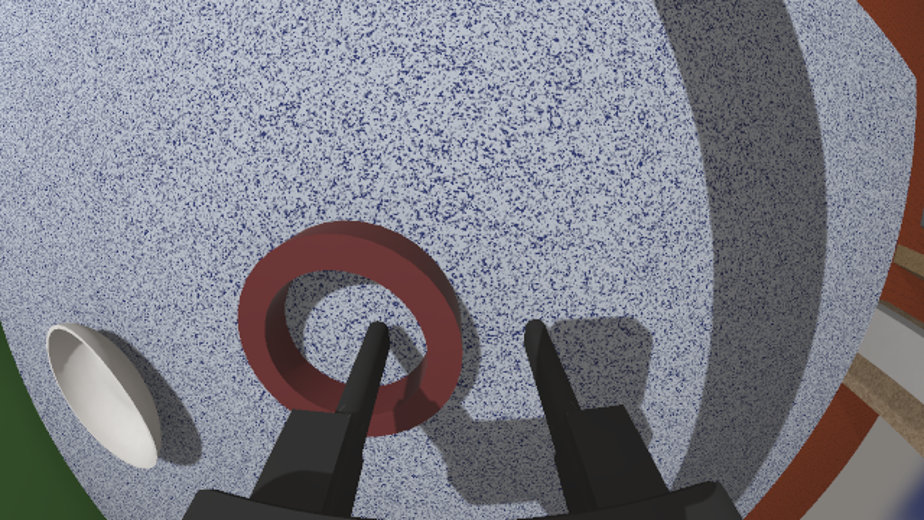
<question>In gripper coordinates, how is the bowl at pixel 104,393 offset from the fingertips?</question>
<answer>Left by 30.1 cm; down by 8.4 cm; forward by 0.6 cm</answer>
<question>What's the distance from my viewpoint to the roll of tape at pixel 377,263?</question>
<answer>About 13.8 cm</answer>
<question>How deep is the spot at pixel 435,181 relative to the fingertips, in the gripper's pointing direction?</question>
<answer>About 1.5 cm</answer>
